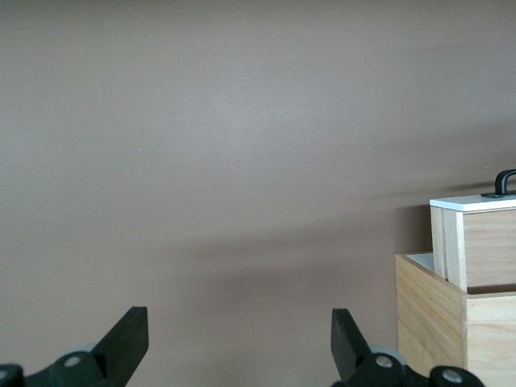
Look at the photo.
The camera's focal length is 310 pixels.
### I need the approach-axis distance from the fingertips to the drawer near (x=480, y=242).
28.8 cm

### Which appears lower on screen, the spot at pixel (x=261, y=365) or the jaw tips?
the spot at pixel (x=261, y=365)

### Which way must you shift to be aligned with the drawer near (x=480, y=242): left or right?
right

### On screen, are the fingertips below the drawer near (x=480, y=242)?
yes

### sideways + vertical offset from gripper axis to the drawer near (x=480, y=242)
33.1 cm right, 2.9 cm down

